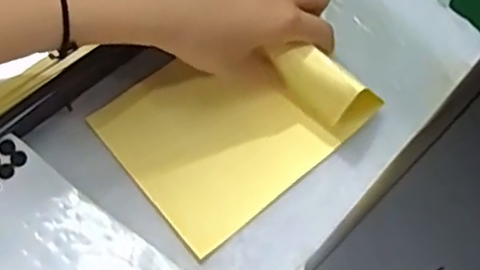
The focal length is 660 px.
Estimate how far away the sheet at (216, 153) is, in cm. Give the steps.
Endpoints: (143, 193), (318, 49)
Actual size ≈ 14.7 cm
Apparent size = √((318 − 143)² + (193 − 49)²) = 227 px
Distance = focal length × actual size / apparent size = 660 × 14.7 / 227 = 42.7 cm
